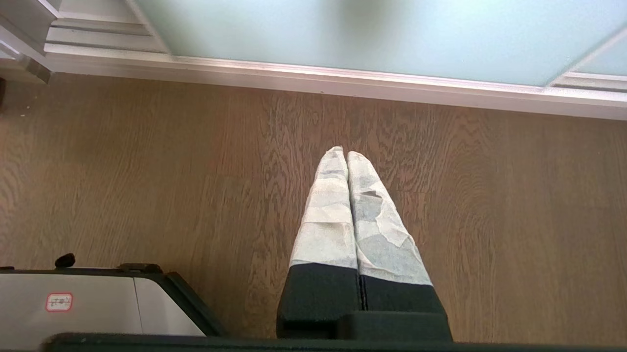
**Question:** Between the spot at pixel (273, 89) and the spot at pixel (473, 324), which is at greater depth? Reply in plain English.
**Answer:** The spot at pixel (273, 89), by depth.

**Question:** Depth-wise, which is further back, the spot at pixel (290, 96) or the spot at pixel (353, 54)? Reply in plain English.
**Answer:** The spot at pixel (290, 96) is further.

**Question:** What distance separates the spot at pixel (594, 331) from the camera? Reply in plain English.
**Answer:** 63.7 cm or so.

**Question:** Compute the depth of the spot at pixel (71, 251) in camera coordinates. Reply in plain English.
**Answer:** Maybe 65.5 cm.

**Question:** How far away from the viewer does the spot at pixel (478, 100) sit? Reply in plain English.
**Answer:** 72.3 cm or so.

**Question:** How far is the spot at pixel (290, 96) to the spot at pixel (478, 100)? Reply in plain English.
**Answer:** My estimate is 43.4 cm.

